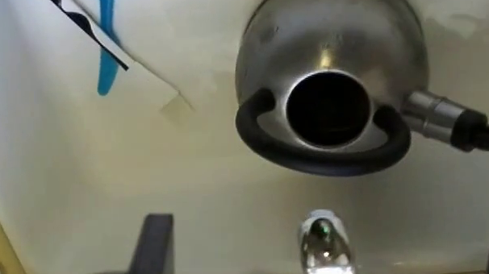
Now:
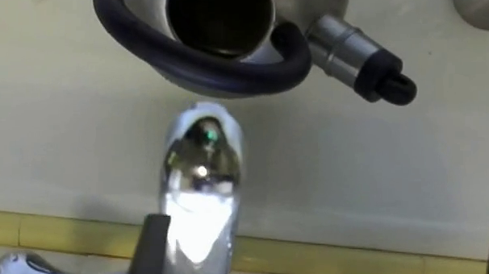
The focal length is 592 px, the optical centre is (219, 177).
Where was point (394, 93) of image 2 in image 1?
[485, 142]
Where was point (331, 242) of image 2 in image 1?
[462, 271]
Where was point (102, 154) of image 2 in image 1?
[255, 234]
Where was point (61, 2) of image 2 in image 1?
[198, 122]
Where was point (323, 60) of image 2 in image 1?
[420, 127]
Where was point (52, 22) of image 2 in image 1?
[193, 138]
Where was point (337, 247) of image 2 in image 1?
out of view
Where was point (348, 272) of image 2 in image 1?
out of view
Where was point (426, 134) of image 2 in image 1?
out of view
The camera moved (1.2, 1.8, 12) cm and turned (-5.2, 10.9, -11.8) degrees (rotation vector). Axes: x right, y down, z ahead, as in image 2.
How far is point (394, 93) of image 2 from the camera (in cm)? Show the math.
Same point in image 1: (485, 142)
Lens distortion: small
Without the rotation = (485, 142) rotated by (5.2, -10.9, 11.8) degrees = (367, 133)
Shift in y = 133 - 93 = 40 px
Pixels from centre = 133 - 177 = -44 px
Depth = (focal length × move down - pixels from centre × move ahead) / shift = (592 × 1.8 - (-44) × 12) / 40 = (1065.6 - (-528)) / 40 = 1593.6 / 40 = 39.8 cm
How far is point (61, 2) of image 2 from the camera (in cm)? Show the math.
Same point in image 1: (198, 122)
Lens distortion: small
Without the rotation = (198, 122) rotated by (5.2, -10.9, 11.8) degrees = (101, 50)
Shift in y = 50 - 2 = 48 px
Pixels from centre = 50 - 177 = -127 px
Depth = (focal length × move down - pixels from centre × move ahead) / shift = (592 × 1.8 - (-127) × 12) / 48 = (1065.6 - (-1524)) / 48 = 2589.6 / 48 = 53.9 cm
